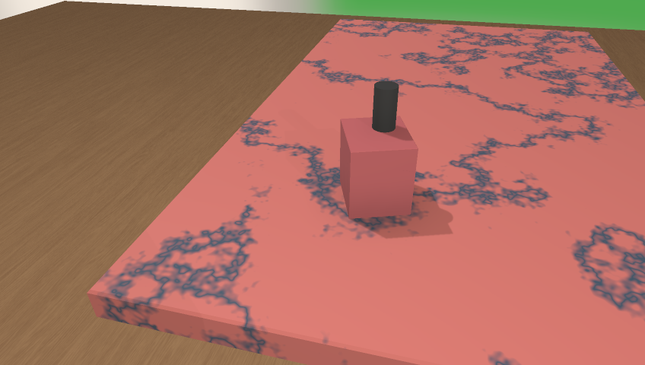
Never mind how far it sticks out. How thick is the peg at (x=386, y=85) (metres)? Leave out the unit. 0.021
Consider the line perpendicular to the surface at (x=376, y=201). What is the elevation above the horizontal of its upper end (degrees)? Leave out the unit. 0
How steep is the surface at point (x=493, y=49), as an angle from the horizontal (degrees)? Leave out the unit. 0
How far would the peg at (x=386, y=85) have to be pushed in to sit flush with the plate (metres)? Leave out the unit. 0.039
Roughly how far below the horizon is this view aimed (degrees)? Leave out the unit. 33
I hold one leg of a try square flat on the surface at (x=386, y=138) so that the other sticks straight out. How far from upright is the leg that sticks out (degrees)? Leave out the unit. 0
